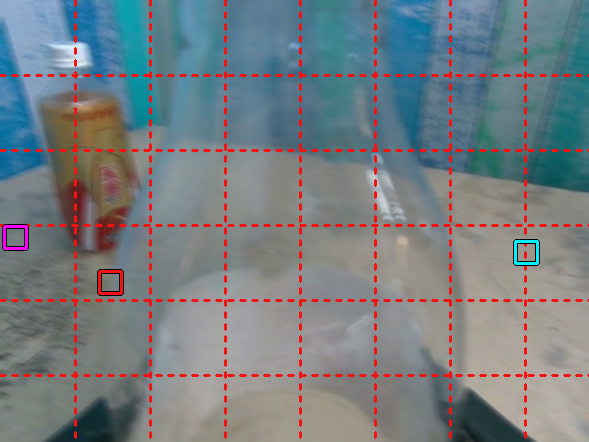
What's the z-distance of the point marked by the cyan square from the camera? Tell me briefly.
Around 41.4 cm.

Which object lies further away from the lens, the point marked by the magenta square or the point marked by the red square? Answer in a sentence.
That's the point marked by the magenta square.

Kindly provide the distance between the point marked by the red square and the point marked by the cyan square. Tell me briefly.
38.8 cm or so.

